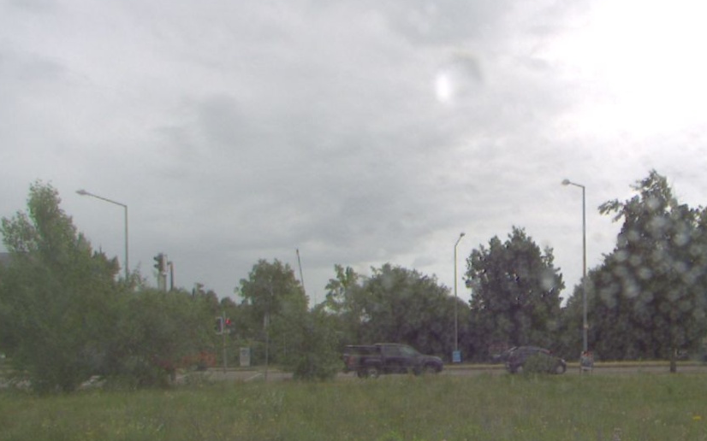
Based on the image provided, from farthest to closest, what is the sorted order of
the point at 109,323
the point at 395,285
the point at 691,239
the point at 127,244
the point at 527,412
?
1. the point at 395,285
2. the point at 127,244
3. the point at 691,239
4. the point at 109,323
5. the point at 527,412

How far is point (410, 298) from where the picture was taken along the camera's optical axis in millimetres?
67034

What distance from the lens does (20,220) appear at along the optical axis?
1036 inches

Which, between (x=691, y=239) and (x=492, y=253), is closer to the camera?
(x=691, y=239)

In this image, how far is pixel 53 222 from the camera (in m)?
26.6

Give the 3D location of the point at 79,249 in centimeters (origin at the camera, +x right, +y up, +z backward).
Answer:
(-803, -95, -2668)

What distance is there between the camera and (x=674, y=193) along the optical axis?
43.2 m

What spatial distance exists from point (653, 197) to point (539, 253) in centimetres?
2570

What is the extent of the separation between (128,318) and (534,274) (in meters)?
45.4

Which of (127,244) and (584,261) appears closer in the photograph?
(584,261)

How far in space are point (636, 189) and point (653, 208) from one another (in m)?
1.56

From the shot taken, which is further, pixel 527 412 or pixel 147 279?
pixel 147 279

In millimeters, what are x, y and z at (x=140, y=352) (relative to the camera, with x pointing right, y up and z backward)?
(-6581, -4041, -27313)

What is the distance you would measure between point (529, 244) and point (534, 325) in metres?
11.6

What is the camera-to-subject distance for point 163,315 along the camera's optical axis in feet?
88.2

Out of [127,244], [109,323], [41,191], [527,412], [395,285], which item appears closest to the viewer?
[527,412]

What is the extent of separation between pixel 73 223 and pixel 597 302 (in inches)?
2006

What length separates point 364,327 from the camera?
75.9 metres

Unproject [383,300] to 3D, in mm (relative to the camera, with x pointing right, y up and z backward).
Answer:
(2397, -5917, -65219)

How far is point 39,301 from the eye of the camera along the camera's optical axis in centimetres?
2460

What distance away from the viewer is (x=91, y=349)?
26.1 m

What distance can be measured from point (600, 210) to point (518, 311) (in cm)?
2363

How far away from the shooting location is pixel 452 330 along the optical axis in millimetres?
71649
